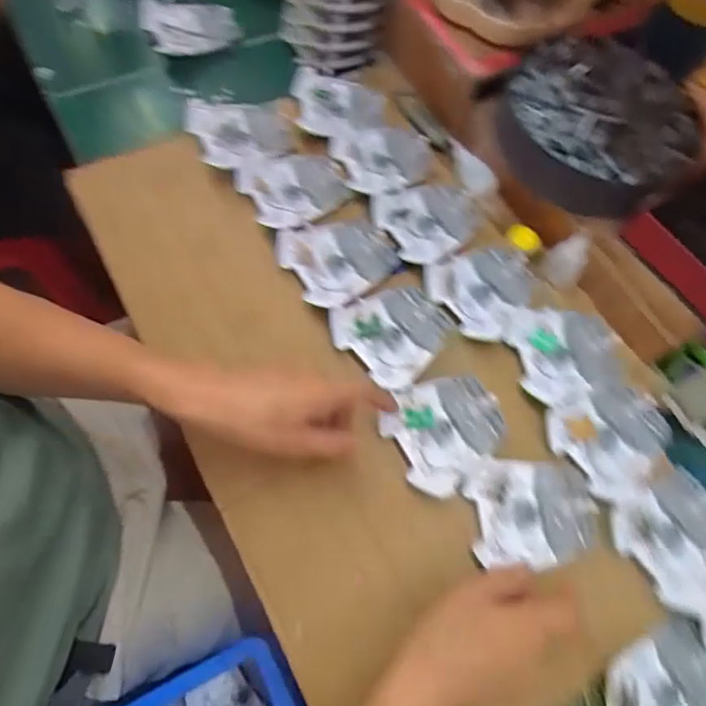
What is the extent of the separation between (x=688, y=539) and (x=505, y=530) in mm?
164

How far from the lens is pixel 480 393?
497 mm

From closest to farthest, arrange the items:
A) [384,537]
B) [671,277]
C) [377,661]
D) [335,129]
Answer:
[377,661] < [384,537] < [671,277] < [335,129]

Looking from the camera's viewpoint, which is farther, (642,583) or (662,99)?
(662,99)

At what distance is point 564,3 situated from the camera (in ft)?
1.988

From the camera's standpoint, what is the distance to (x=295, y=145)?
0.605m

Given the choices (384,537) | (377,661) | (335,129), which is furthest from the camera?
(335,129)

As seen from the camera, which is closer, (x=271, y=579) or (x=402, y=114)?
(x=271, y=579)

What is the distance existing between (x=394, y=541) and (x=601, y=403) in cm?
24.2

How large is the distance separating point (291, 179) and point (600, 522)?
18.21 inches

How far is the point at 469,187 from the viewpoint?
61.4 cm

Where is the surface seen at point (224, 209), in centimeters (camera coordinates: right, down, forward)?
(-13.8, -15.4, 56.4)

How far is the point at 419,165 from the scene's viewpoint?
598 millimetres

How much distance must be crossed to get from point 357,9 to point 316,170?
20.7 cm

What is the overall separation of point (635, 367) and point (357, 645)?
0.363 m

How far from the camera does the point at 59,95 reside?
2.064ft

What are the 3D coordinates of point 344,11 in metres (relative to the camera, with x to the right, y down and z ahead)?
(-0.009, -0.400, 0.608)

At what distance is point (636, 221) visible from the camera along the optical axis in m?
0.521

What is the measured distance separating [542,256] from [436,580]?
0.357 metres

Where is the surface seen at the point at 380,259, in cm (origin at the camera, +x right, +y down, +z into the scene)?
(3.0, -9.8, 55.1)

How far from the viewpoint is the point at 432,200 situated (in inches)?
22.99

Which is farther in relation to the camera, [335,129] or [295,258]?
[335,129]

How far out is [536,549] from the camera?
453mm
